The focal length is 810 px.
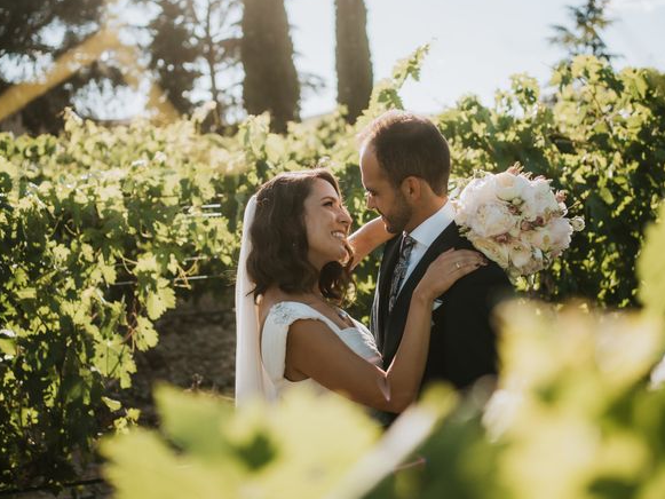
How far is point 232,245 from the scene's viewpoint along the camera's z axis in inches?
245

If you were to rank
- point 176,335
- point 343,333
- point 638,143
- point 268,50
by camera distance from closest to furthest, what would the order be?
point 343,333, point 638,143, point 176,335, point 268,50

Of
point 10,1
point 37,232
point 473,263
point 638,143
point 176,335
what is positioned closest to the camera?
point 473,263

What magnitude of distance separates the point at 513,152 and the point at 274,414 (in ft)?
19.2

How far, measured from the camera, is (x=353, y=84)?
22.0 meters

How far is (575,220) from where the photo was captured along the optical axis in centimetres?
341

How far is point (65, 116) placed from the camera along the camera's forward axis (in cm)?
896

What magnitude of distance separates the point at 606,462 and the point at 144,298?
18.9 ft

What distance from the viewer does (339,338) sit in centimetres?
332

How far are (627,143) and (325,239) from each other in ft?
11.0

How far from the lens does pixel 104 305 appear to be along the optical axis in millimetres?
5778

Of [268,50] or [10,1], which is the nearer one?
[268,50]

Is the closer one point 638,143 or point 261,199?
point 261,199

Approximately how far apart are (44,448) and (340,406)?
5.83 metres

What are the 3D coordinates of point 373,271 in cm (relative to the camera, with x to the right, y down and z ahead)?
(29, 16, 580)

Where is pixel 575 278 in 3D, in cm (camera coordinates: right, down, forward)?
(189, 23, 633)

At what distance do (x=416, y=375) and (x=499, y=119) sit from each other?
3659 mm

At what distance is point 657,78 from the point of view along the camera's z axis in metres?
5.86

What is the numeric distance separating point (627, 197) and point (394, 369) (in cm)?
396

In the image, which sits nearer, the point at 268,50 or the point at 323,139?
the point at 323,139

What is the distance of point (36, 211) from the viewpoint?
4985 millimetres

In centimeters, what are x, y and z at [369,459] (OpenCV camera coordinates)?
(2, 11, 42)

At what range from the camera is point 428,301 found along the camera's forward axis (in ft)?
9.72
